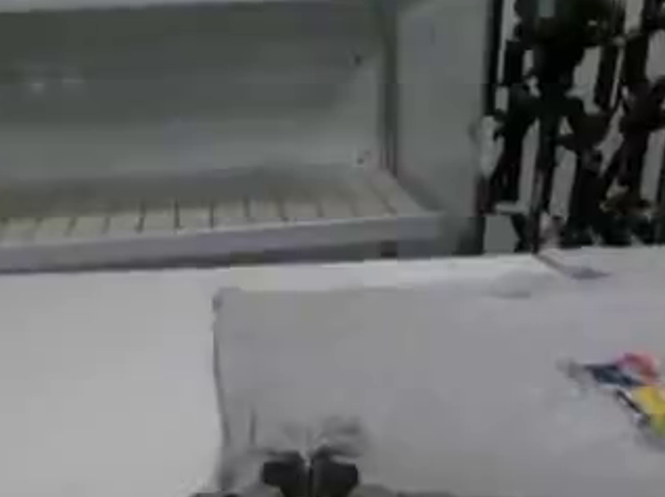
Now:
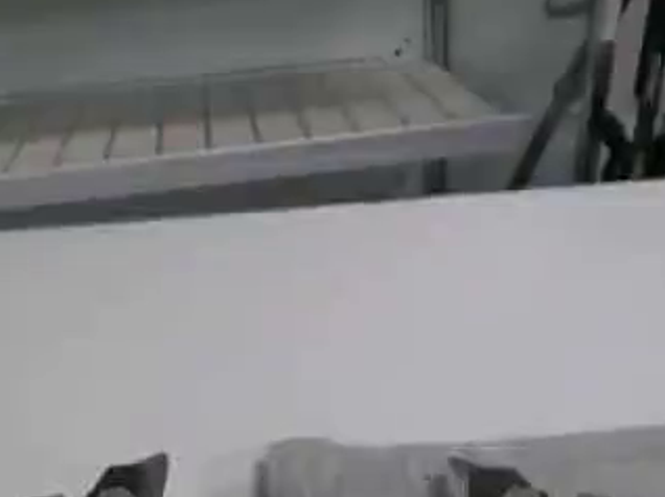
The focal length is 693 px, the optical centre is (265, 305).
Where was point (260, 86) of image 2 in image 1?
[253, 183]
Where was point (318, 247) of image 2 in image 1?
[280, 285]
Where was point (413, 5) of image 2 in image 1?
[371, 127]
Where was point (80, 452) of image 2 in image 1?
[157, 366]
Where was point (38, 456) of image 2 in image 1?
[137, 367]
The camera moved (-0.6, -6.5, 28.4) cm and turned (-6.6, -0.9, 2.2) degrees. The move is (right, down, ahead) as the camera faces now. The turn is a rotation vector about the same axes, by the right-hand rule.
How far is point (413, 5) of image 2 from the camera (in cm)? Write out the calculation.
Same point in image 1: (371, 127)
Lens distortion: small
With the camera's turn undone = (371, 127) rotated by (6.6, 0.9, -2.2) degrees = (378, 34)
Disparity in x = 378 − 413 = -35 px
Pixels from centre = 378 − 265 = 113 px
Depth = (focal length × move right − pixels from centre × move ahead) ÷ disparity = (693 × (-0.6) − 113 × 28.4) ÷ (-35) = (-415.8 − 3209.2) ÷ (-35) = -3625 ÷ (-35) = 103.6 cm
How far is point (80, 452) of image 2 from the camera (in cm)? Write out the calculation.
Same point in image 1: (157, 366)
Lens distortion: small
With the camera's turn undone = (157, 366) rotated by (6.6, 0.9, -2.2) degrees = (169, 290)
Disparity in y = 290 − 452 = -162 px
Pixels from centre = 290 − 305 = -15 px
Depth = (focal length × move down − pixels from centre × move ahead) ÷ disparity = (693 × (-6.5) − (-15) × 28.4) ÷ (-162) = (-4504.5 − (-426)) ÷ (-162) = -4078.5 ÷ (-162) = 25.2 cm
